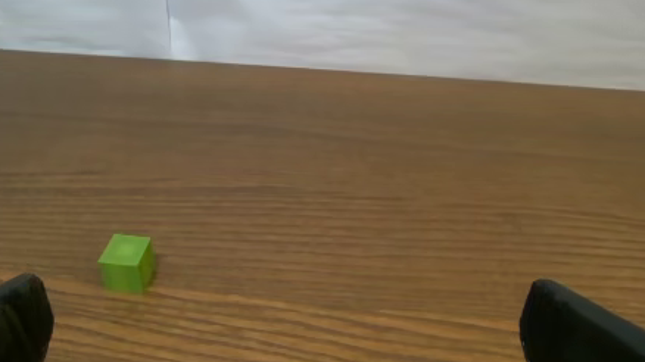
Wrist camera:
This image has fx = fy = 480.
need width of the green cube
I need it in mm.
About 34 millimeters
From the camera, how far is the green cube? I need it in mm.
About 308 millimeters
